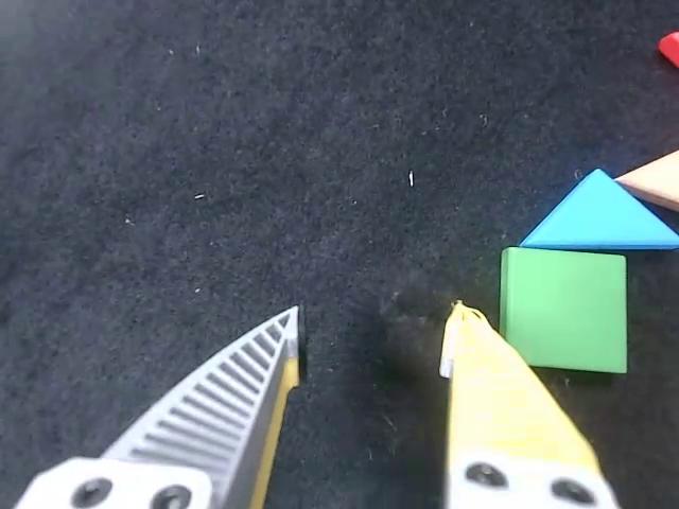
> Guess how far the point at [148, 23] is from the lens. Roughly is fine. Tell me briefly.
I'd estimate 0.16 meters.
> The point at [512, 154] — depth? Roughly is fine. Tell me briefly.
Close to 0.16 meters.
> What is the depth value of the green square near [563, 310]? Roughly is fine. Tell me briefly.
It's roughly 0.15 meters from the lens.
> Calculate the distance from the point at [636, 106] to the point at [512, 154]. Roughly is fine. Tell me briefly.
About 0.04 meters.
> How far into the scene is the point at [553, 165], counting from the camera? Roughly is fine. Tell me briefly.
Estimated at 0.16 meters.
> Is it the case that the point at [191, 486] lies farther from the camera than the point at [555, 261]?
No.
